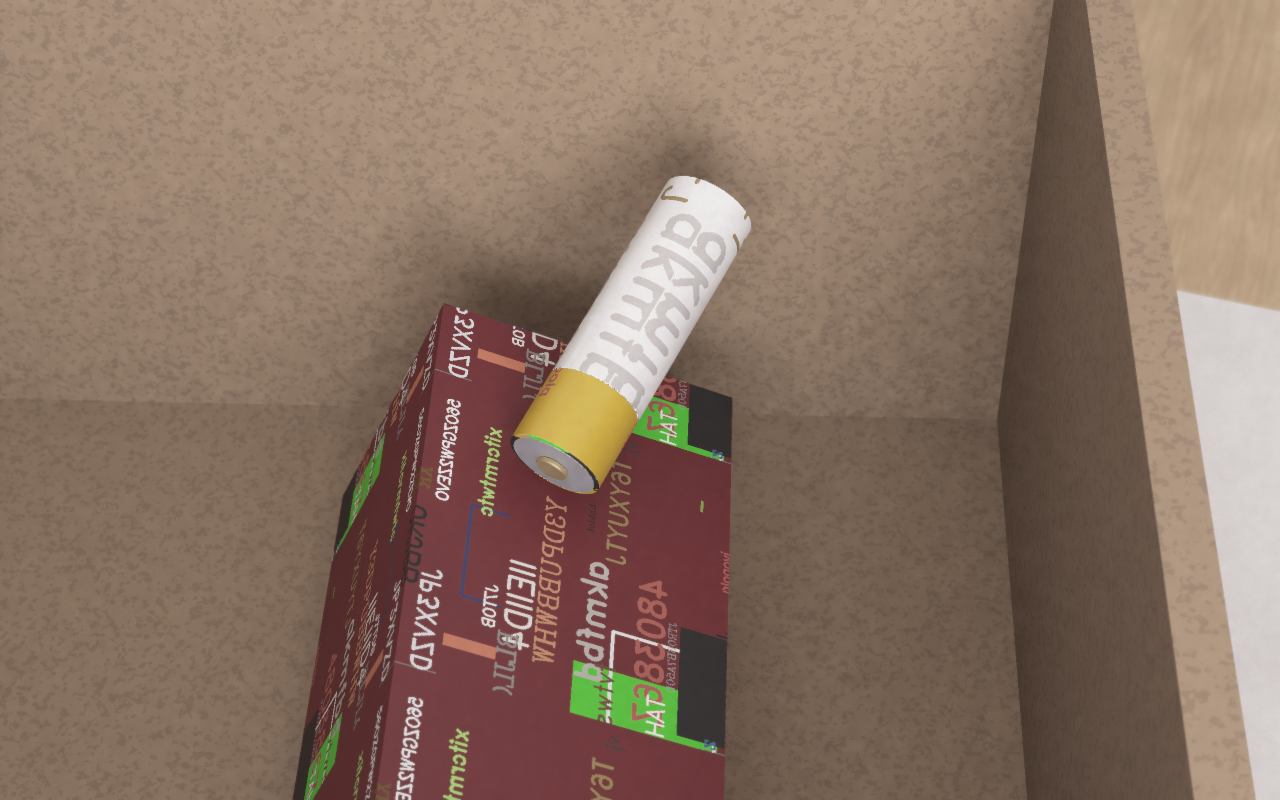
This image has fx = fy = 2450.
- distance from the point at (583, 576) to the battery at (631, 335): 5.1 centimetres
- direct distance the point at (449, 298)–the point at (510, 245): 2.5 centimetres
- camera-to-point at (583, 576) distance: 50.2 centimetres
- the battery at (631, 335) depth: 50.7 centimetres
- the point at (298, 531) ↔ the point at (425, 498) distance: 12.4 centimetres
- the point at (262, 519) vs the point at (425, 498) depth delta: 11.9 centimetres
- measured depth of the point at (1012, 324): 60.6 centimetres
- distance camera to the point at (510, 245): 60.0 centimetres
